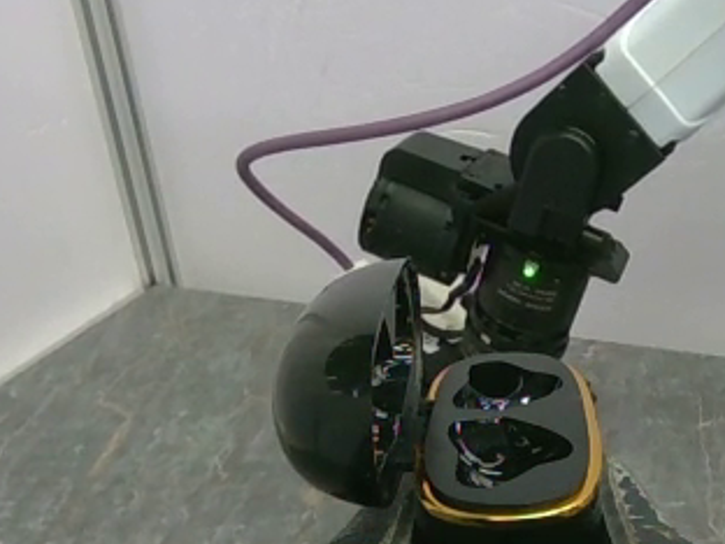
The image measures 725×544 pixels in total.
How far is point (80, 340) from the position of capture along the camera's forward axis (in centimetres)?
89.2

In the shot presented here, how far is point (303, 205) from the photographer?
0.92 metres

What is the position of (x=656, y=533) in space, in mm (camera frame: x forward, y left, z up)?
(103, -35, -31)

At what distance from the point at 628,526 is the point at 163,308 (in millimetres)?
863

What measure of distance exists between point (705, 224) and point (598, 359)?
14.7cm

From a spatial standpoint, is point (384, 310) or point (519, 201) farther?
point (519, 201)

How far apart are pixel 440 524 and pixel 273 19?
80.0cm

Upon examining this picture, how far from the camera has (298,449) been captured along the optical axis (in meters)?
0.10

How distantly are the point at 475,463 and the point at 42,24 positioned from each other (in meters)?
0.87

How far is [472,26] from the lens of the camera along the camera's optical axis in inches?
30.58

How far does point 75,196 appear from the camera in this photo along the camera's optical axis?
3.089 feet

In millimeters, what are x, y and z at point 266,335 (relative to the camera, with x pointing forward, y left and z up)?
(861, 85, -60)

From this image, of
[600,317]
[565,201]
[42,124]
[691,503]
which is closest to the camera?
[565,201]

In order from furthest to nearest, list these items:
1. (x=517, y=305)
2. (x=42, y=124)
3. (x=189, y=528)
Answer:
(x=42, y=124)
(x=189, y=528)
(x=517, y=305)

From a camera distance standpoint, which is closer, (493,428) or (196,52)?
(493,428)

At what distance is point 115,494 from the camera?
0.66 metres

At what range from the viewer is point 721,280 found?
75.7 cm

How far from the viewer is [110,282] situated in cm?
99.0

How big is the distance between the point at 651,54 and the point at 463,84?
418 mm

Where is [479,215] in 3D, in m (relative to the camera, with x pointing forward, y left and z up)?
(0.464, -0.060, 0.029)

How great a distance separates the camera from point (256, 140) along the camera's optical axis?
3.010 feet

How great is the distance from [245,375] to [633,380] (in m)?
0.33

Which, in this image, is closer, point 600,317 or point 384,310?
point 384,310
